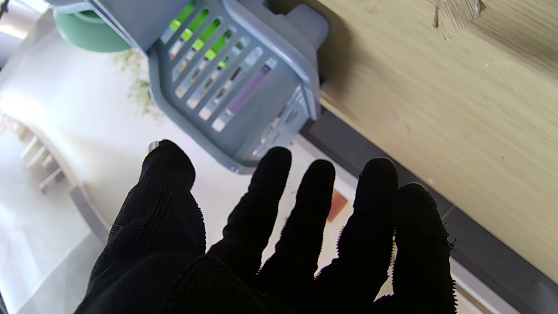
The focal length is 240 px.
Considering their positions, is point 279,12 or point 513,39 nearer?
point 513,39

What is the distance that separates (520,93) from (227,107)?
0.800ft

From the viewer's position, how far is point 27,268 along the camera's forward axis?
73.9 cm

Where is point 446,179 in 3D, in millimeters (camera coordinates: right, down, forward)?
(300, 41, 435)

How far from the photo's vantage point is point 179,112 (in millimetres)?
263

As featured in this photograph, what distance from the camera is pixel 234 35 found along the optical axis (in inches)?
10.46

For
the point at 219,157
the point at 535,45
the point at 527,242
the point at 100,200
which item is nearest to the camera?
the point at 535,45

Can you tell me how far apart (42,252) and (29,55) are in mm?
757

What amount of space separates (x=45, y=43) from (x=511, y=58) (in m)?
1.340

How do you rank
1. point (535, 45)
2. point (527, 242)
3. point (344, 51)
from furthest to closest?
point (527, 242) → point (344, 51) → point (535, 45)

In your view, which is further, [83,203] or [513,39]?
[83,203]

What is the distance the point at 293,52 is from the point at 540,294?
0.663m

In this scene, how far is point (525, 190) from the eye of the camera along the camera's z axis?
276 mm

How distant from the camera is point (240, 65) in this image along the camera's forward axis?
26.1 centimetres

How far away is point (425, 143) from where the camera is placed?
361mm

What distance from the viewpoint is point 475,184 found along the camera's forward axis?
0.361m

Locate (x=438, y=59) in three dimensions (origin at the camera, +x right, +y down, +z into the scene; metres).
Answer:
(0.129, -0.079, 0.199)

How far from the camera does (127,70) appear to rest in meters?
0.853

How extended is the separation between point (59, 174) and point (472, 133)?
45.35 inches

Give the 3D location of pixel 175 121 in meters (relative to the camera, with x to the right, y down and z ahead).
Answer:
(-0.112, -0.039, 0.257)

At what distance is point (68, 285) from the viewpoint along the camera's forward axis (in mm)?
711

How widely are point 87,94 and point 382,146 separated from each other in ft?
3.323

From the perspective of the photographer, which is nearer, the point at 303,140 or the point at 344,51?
the point at 344,51
